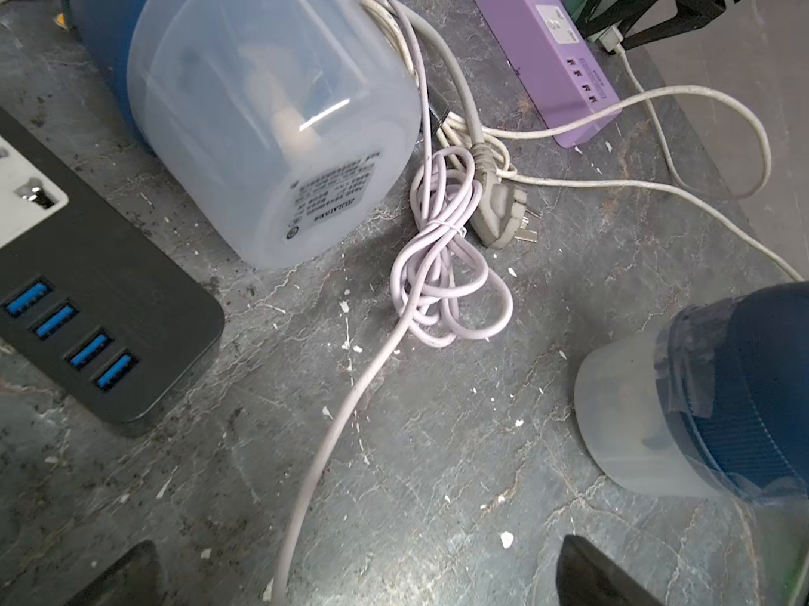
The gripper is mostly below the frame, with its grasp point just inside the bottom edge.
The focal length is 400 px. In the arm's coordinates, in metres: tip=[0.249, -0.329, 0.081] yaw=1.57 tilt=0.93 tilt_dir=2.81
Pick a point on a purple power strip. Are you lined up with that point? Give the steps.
Purple power strip: pixel (546, 48)
Where the gripper would land if lowered straight down: (292, 552)
Error right in the image: about 0.164 m
Error up in the image: about 0.315 m
Image right, in the arm's axes = (cos(yaw), sin(yaw)) = (cos(1.57), sin(1.57)) = (0.001, 1.000)
Image up, in the arm's axes = (-sin(yaw), cos(yaw)) = (-1.000, 0.001)
Move = error right * image right + error up * image up = 0.164 * (0.001, 1.000) + 0.315 * (-1.000, 0.001) = (-0.315, 0.164) m
Goal = tip + move = (0.249, -0.329) + (-0.315, 0.164) = (-0.066, -0.165) m
Length of the move = sqrt((-0.315)^2 + 0.164^2) = 0.355 m
Lined up (within 0.02 m)? 0.355 >= 0.02, so no
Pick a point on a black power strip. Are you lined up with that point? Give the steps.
Black power strip: pixel (21, 242)
Where the gripper would land if lowered straight down: (292, 552)
Error right in the image: about -0.095 m
Error up in the image: about 0.081 m
Image right, in the arm's axes = (cos(yaw), sin(yaw)) = (cos(1.57), sin(1.57)) = (0.001, 1.000)
Image up, in the arm's axes = (-sin(yaw), cos(yaw)) = (-1.000, 0.001)
Move = error right * image right + error up * image up = -0.095 * (0.001, 1.000) + 0.081 * (-1.000, 0.001) = (-0.081, -0.095) m
Goal = tip + move = (0.249, -0.329) + (-0.081, -0.095) = (0.168, -0.424) m
Length of the move = sqrt((-0.081)^2 + (-0.095)^2) = 0.125 m
Lined up (within 0.02 m)? 0.125 >= 0.02, so no
